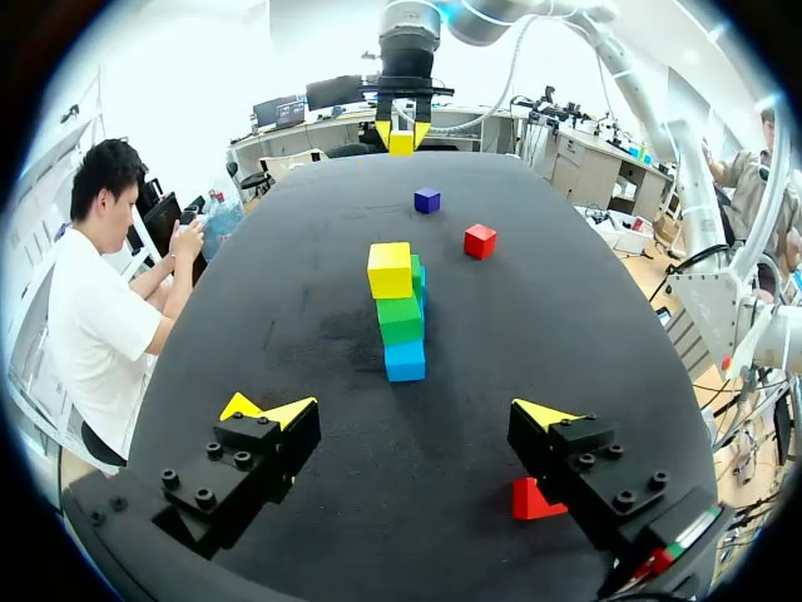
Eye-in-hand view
Operator: Adding atmospheric haze in post, where far objects fade toward gray, which of the red cube at pixel [480, 237] or the yellow cube at pixel [391, 257] would fade more toward gray?
Robot: the red cube
Operator: If the red cube at pixel [480, 237] is ranked as more distant from the camera than the yellow cube at pixel [391, 257], is that ranking wrong or correct?
Robot: correct
Operator: First claim: the blue cube at pixel [405, 360] is nearer the camera than the purple cube at pixel [427, 197]. Second claim: the purple cube at pixel [427, 197] is nearer the camera than the blue cube at pixel [405, 360]. Which is false, the first claim or the second claim?
Robot: the second claim
